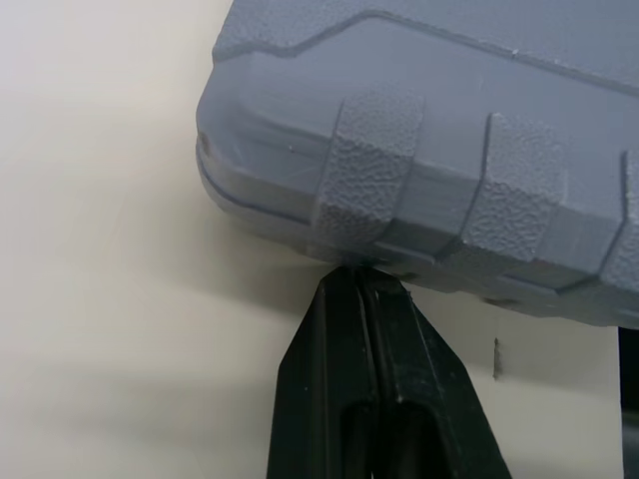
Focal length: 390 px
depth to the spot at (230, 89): 2.3 in
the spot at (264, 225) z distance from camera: 2.8 in
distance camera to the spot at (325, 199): 2.4 in
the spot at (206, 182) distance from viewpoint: 2.7 in
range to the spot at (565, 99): 2.5 in
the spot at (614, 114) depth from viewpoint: 2.5 in
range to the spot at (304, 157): 2.3 in
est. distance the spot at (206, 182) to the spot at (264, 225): 0.5 in
